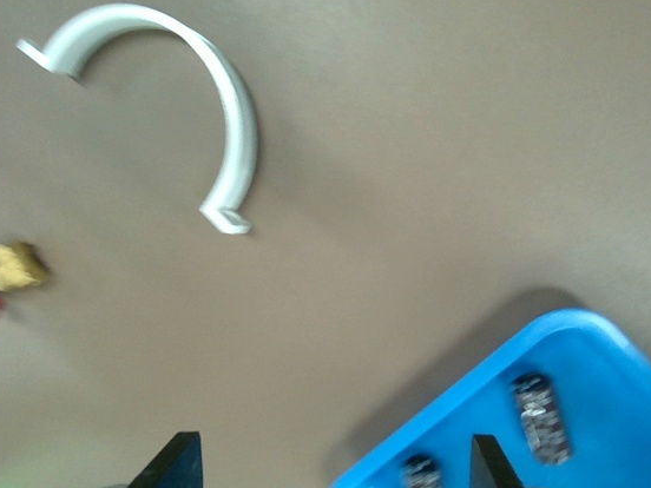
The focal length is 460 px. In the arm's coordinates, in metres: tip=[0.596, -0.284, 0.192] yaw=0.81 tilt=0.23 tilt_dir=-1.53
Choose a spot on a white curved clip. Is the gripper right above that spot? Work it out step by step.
White curved clip: at (97, 26)
Where the gripper would land: (391, 304)
Gap right in the picture ~ -0.200 m
Gap up in the picture ~ 0.200 m
Picture right, in the arm's axes = (cos(yaw), sin(yaw)) = (cos(0.81), sin(0.81)) = (0.689, 0.724)
Picture up, in the arm's axes = (-sin(yaw), cos(yaw)) = (-0.724, 0.689)
Move = gap right * picture right + gap up * picture up = -0.200 * (0.689, 0.724) + 0.200 * (-0.724, 0.689) = (-0.283, -0.007) m
Target = tip + move = (0.596, -0.284) + (-0.283, -0.007) = (0.313, -0.291) m
Length of the move = sqrt((-0.283)**2 + (-0.007)**2) = 0.283 m
Lined up (within 0.02 m)? 0.283 >= 0.02, so no
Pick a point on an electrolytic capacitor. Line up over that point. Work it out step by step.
Electrolytic capacitor: at (543, 424)
Where the gripper would land: (391, 304)
Gap right in the picture ~ 0.110 m
Gap up in the picture ~ -0.075 m
Picture right, in the arm's axes = (cos(yaw), sin(yaw)) = (cos(0.81), sin(0.81)) = (0.689, 0.724)
Picture up, in the arm's axes = (-sin(yaw), cos(yaw)) = (-0.724, 0.689)
Move = gap right * picture right + gap up * picture up = 0.110 * (0.689, 0.724) + (-0.075) * (-0.724, 0.689) = (0.130, 0.028) m
Target = tip + move = (0.596, -0.284) + (0.130, 0.028) = (0.726, -0.256) m
Length of the move = sqrt(0.130**2 + 0.028**2) = 0.133 m
Already lined up (within 0.02 m)? 0.133 >= 0.02, so no
